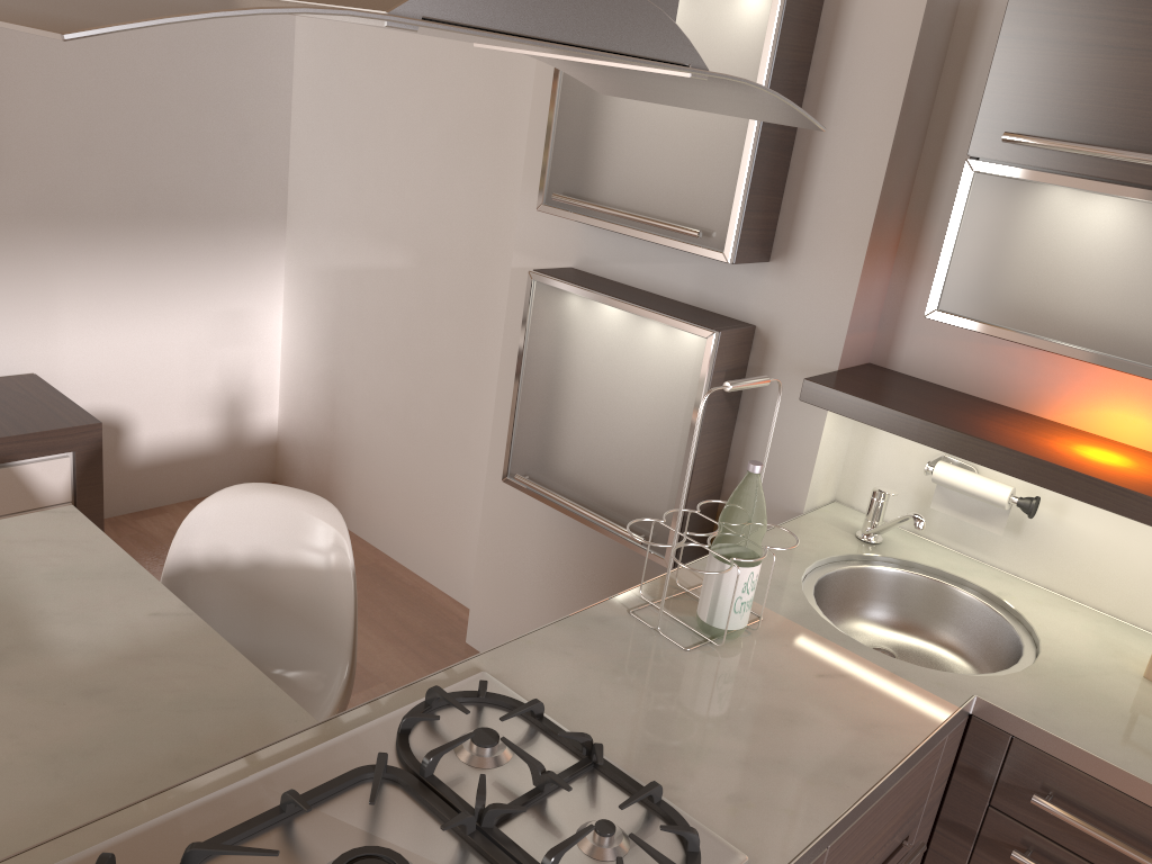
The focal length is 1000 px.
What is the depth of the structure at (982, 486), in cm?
213.7
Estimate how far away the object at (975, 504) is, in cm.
213.9
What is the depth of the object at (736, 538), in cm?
171.5
